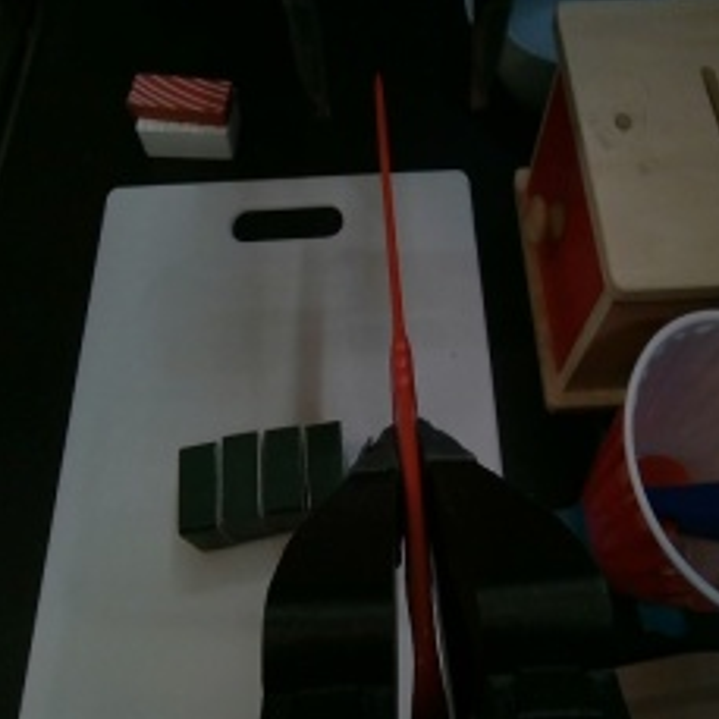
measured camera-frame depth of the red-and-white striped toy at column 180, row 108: 370 millimetres.
